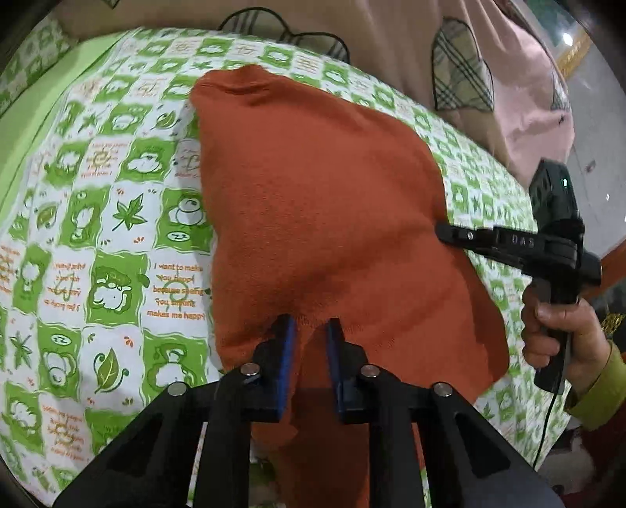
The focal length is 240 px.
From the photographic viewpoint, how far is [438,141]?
31.5cm

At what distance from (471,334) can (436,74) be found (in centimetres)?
40.8

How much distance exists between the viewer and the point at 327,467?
92 mm

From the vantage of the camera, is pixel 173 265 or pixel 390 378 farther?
pixel 173 265

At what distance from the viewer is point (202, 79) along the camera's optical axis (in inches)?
5.80

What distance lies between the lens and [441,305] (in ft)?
0.53

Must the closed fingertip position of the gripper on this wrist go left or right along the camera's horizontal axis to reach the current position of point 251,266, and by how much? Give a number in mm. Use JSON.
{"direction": "left", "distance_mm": 25}

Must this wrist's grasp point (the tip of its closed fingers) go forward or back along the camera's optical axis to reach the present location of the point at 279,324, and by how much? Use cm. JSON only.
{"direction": "back", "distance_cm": 2.6}

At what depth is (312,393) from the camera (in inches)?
4.31

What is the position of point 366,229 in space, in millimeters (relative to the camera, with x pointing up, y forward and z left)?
(20, 141, -35)

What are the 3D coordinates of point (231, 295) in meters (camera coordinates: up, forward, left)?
(-0.015, 0.109, 0.036)

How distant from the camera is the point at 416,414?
6.3 centimetres

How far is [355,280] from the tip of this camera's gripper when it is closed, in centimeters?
3.7

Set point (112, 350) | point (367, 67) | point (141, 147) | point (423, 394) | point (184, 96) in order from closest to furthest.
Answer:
point (423, 394)
point (112, 350)
point (141, 147)
point (184, 96)
point (367, 67)

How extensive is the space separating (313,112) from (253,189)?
0.11 m

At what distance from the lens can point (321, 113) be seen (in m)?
0.17

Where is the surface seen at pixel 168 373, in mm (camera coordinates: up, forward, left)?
(-59, 104, 74)

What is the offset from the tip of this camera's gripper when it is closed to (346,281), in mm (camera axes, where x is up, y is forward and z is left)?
(25, 1, -21)

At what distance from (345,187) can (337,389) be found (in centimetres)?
11.8

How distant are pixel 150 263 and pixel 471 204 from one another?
387 mm

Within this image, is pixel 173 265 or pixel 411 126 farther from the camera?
pixel 411 126

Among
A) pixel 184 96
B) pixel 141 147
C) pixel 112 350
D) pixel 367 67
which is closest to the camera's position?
pixel 112 350

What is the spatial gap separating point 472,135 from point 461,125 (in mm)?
42

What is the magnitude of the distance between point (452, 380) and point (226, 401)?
0.17 m

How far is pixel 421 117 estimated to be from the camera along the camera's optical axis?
12.24 inches

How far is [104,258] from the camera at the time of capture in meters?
0.11

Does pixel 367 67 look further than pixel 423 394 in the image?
Yes
